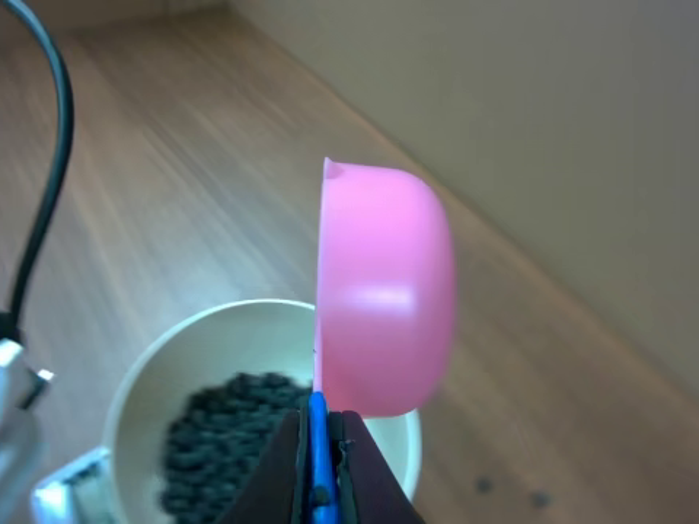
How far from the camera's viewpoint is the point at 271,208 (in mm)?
512

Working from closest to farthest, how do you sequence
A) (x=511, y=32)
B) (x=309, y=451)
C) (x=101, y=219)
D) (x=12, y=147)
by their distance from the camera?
1. (x=309, y=451)
2. (x=511, y=32)
3. (x=101, y=219)
4. (x=12, y=147)

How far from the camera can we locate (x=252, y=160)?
1.848ft

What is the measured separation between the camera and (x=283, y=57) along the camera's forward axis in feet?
2.405

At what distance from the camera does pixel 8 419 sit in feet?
0.565

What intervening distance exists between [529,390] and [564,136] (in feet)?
0.734

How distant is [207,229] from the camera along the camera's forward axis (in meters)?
0.483

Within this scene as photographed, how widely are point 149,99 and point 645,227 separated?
0.594m

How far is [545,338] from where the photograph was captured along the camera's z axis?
43.9 cm

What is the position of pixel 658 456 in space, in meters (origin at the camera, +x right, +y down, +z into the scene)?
(0.240, 0.151, 0.377)

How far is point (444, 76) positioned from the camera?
50.6 centimetres

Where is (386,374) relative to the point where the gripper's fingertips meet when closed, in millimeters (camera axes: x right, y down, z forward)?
(14, -7, 23)

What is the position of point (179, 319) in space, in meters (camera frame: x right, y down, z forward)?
(-0.150, 0.051, 0.411)

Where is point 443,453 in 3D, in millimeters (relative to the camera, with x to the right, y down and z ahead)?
(71, 145, 360)

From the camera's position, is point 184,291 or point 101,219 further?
point 101,219

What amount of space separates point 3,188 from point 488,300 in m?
0.523

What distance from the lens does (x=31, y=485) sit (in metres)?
0.312

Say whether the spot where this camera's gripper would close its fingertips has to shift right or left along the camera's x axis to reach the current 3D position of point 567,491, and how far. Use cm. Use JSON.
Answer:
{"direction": "right", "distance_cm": 16.5}

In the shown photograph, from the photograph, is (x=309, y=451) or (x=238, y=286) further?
(x=238, y=286)

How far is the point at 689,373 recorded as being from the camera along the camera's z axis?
416 millimetres

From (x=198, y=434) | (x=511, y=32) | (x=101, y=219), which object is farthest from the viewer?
(x=101, y=219)

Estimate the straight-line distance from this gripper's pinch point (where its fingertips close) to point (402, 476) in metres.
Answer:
0.183

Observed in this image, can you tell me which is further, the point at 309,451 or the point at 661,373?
the point at 661,373

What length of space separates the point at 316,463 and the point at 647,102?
392mm

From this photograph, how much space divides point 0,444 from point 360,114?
569mm

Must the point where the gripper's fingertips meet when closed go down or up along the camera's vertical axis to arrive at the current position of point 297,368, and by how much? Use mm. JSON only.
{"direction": "down", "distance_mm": 42}

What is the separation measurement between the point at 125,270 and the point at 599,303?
1.487 ft
